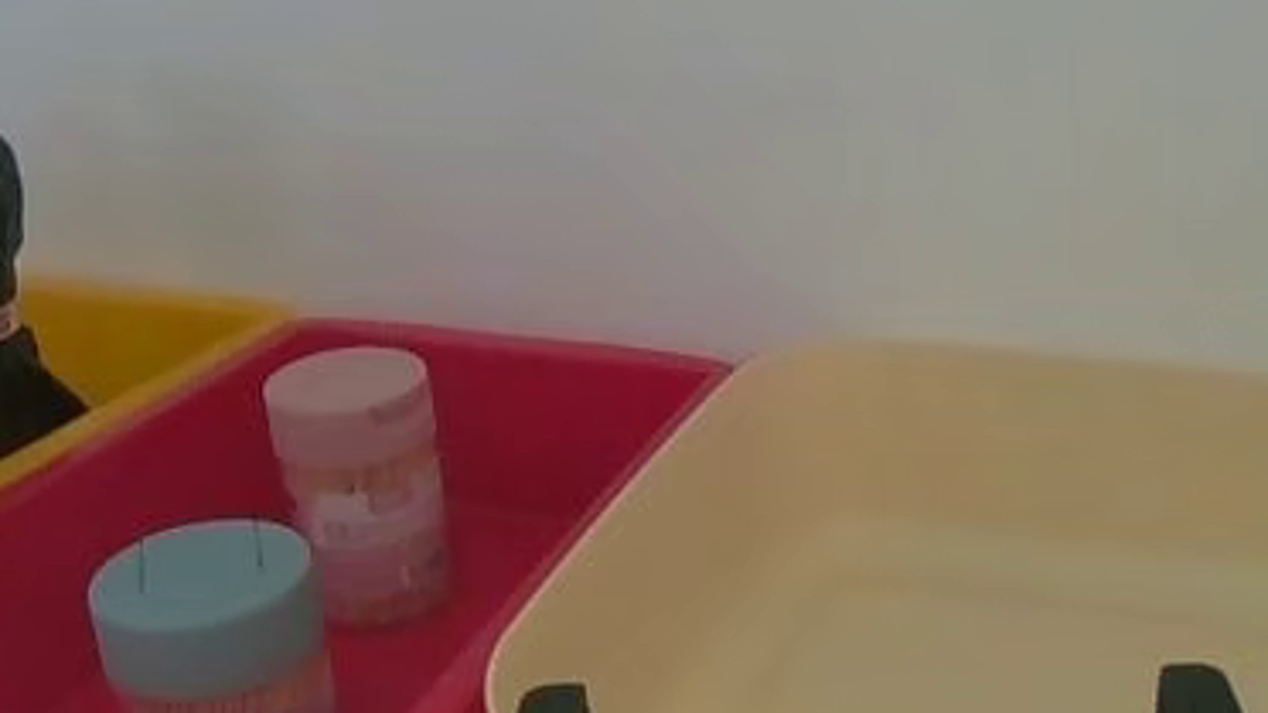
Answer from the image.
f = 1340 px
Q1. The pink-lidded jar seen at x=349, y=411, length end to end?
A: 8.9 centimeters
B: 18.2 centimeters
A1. A

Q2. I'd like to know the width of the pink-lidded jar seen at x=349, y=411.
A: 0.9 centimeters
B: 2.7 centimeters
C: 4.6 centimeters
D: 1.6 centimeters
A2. C

